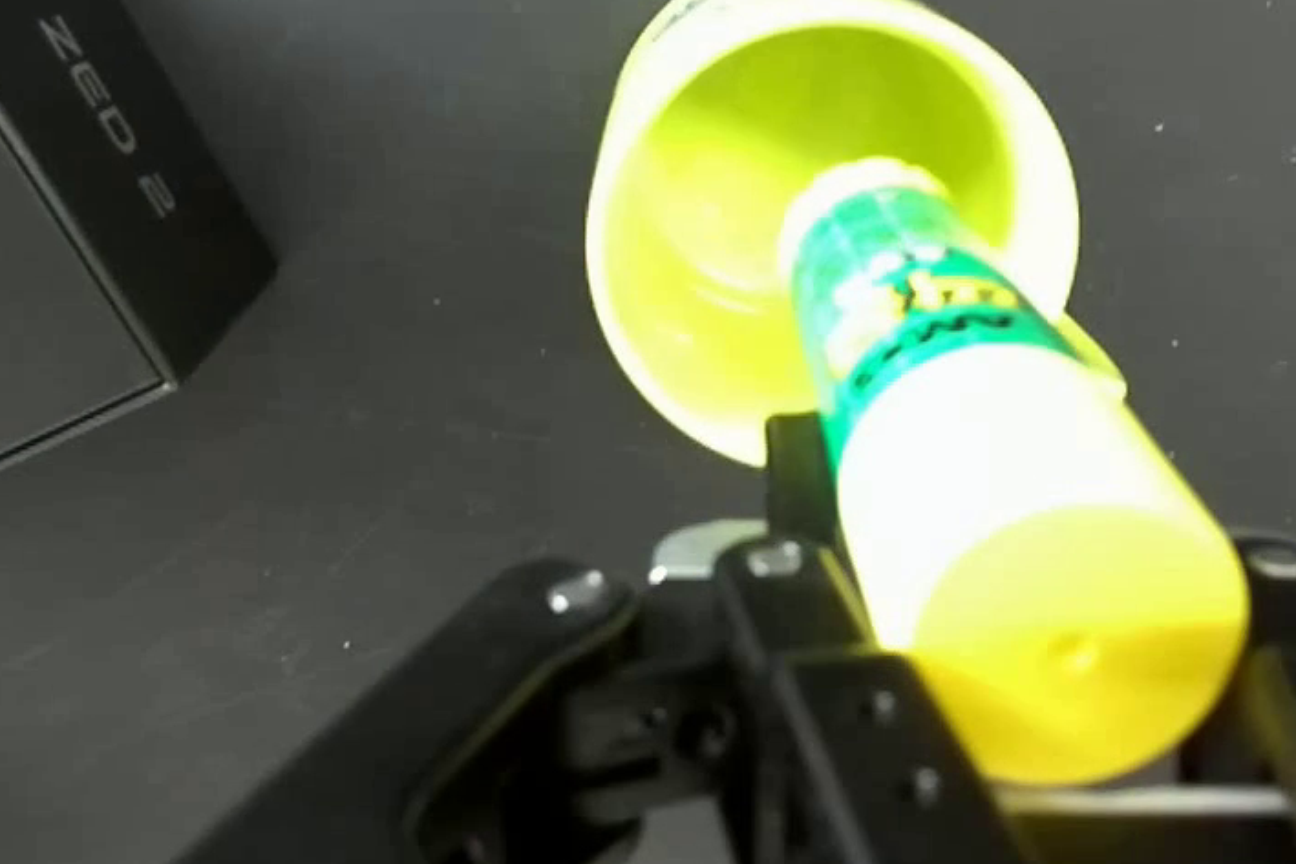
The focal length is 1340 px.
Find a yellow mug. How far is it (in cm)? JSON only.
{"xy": [797, 72], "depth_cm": 27.0}
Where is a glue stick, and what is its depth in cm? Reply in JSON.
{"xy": [1041, 552], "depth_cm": 11.5}
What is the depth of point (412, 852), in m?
0.090
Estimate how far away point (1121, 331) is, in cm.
35.3
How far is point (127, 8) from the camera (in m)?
0.312
